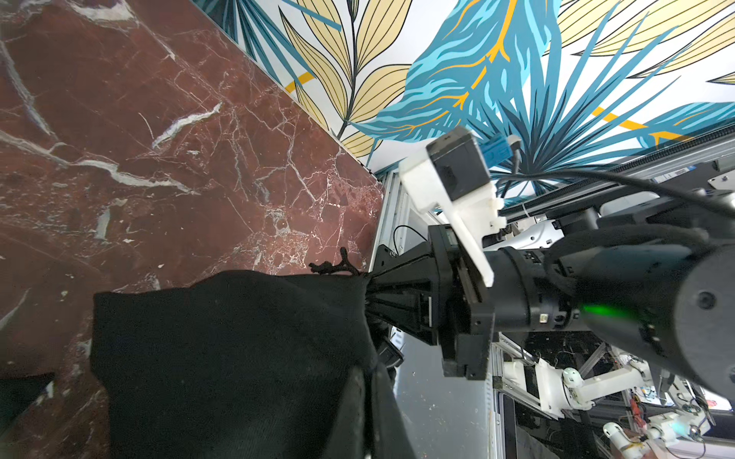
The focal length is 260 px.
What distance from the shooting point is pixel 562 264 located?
178mm

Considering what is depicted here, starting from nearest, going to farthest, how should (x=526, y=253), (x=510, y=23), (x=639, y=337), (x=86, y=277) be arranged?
(x=639, y=337) < (x=526, y=253) < (x=86, y=277) < (x=510, y=23)

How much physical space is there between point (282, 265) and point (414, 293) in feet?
0.889

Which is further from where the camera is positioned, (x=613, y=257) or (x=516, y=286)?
(x=516, y=286)

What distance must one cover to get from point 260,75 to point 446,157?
0.479 meters

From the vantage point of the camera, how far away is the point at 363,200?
0.581m

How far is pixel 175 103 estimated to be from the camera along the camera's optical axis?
36.4 cm

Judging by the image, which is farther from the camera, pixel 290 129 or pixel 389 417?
pixel 290 129

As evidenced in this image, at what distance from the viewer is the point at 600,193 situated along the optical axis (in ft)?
1.854

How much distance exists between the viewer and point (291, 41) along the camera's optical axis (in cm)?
49.8

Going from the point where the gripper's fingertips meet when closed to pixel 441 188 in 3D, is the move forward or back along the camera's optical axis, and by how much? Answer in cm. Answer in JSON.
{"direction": "forward", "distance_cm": 5.2}

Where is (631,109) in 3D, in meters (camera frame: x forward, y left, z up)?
(0.462, -0.475, 0.200)

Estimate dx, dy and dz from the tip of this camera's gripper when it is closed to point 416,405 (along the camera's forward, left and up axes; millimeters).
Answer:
(412, -98, -277)

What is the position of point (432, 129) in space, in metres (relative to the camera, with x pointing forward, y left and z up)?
(0.573, -0.145, 0.207)

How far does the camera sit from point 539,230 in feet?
1.401

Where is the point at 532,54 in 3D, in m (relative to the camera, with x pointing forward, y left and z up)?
(0.428, -0.276, 0.272)

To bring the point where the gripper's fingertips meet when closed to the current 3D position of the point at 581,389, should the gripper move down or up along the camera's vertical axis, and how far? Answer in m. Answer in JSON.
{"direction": "down", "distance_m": 0.429}

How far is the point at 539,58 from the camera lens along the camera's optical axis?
43.1 cm

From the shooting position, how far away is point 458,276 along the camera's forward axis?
7.18 inches

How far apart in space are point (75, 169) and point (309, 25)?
406 mm

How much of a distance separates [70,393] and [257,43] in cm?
56.6

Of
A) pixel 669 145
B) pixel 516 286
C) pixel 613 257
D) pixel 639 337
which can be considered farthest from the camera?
pixel 669 145

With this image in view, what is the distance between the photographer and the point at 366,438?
69 millimetres

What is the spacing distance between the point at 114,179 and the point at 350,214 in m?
0.357

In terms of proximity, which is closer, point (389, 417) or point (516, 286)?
point (389, 417)

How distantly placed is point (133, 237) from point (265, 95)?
313mm

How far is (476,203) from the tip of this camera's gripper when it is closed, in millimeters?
107
